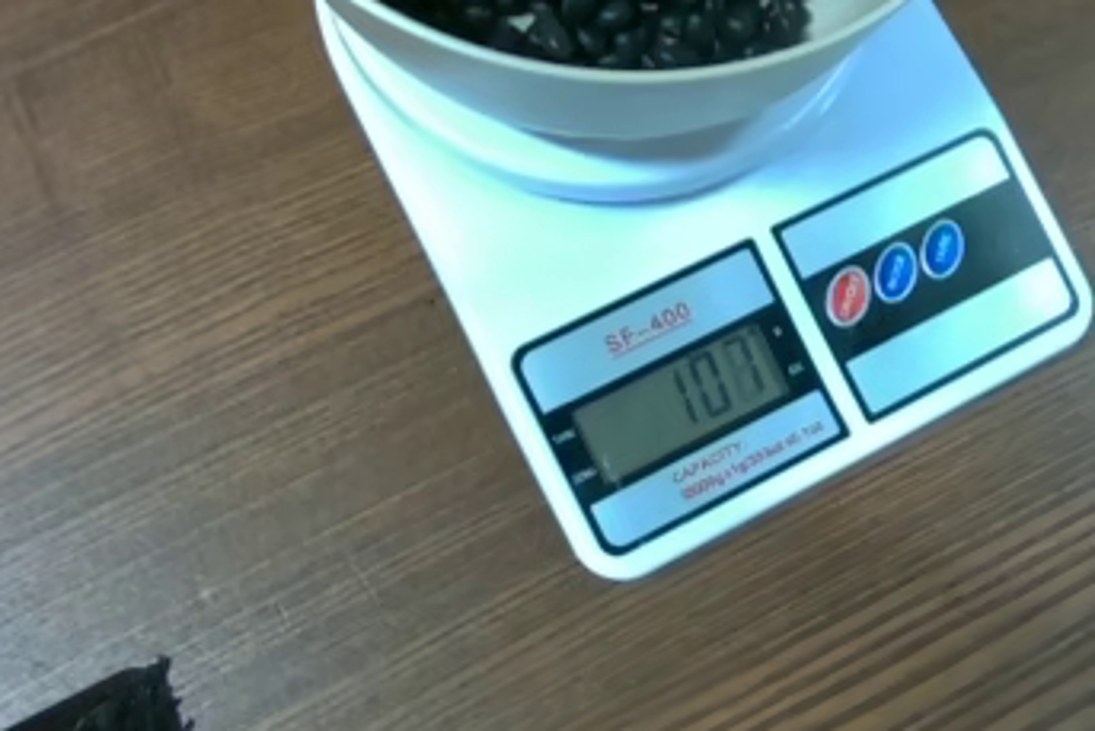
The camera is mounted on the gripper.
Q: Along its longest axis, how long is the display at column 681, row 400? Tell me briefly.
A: I'd put the display at column 681, row 400 at 49 millimeters.
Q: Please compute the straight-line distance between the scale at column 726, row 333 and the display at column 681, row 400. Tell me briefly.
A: It's about 20 millimeters.
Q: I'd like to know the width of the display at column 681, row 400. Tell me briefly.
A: 19 millimeters, roughly.
